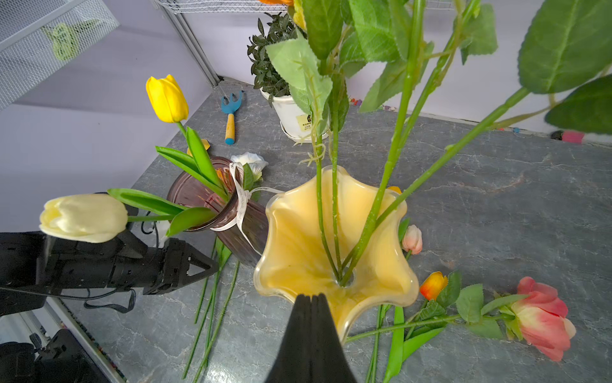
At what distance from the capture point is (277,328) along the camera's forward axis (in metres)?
0.37

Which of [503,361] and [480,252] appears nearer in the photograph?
[503,361]

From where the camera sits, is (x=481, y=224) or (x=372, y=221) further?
(x=481, y=224)

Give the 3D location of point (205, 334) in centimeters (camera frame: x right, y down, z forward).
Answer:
(-18.5, 24.9, 38.8)

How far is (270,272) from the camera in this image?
201 millimetres

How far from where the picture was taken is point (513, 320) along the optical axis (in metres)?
0.29

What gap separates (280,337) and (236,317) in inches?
3.60

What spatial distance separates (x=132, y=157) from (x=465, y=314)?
861 mm

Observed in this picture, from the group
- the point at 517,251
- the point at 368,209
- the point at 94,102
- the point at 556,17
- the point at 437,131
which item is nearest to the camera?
the point at 556,17

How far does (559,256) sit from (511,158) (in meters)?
0.18

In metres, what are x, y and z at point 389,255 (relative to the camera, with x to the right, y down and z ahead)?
(0.071, 0.056, 0.186)

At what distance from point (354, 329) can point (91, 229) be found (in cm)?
35.5

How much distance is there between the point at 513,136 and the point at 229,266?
64.2cm

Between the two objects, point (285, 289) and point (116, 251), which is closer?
point (285, 289)

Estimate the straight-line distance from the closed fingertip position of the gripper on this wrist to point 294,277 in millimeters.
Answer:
126

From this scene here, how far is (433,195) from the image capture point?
16.67 inches

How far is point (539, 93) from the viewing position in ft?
0.35

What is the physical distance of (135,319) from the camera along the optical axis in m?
0.43

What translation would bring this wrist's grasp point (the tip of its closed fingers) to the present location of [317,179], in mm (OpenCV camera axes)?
(9, -57, 118)

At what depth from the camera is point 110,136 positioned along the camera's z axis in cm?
58.7

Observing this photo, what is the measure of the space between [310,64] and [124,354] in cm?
56.7

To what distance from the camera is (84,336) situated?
433 mm

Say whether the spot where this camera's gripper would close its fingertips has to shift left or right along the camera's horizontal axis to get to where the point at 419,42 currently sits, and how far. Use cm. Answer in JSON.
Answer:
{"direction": "right", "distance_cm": 5.7}

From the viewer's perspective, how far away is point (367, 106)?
0.14 metres

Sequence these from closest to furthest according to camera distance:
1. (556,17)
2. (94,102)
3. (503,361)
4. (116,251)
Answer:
(556,17) → (116,251) → (503,361) → (94,102)

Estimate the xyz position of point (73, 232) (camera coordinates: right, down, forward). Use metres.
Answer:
(-0.159, 0.029, 0.145)

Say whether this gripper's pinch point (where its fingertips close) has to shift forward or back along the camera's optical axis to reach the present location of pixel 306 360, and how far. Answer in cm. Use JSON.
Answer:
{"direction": "back", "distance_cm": 3.4}
